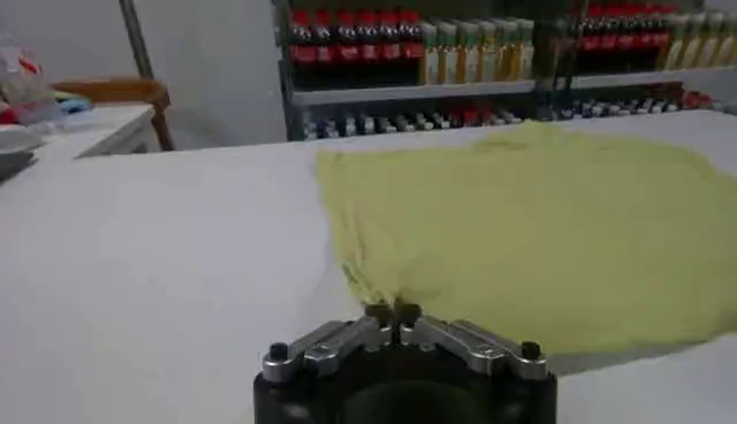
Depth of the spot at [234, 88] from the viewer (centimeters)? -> approx. 177.5 cm
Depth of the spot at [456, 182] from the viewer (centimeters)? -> approx. 48.8 cm
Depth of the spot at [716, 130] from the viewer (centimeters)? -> approx. 65.3 cm
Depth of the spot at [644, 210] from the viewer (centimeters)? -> approx. 41.5 cm
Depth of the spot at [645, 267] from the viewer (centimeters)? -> approx. 32.8 cm
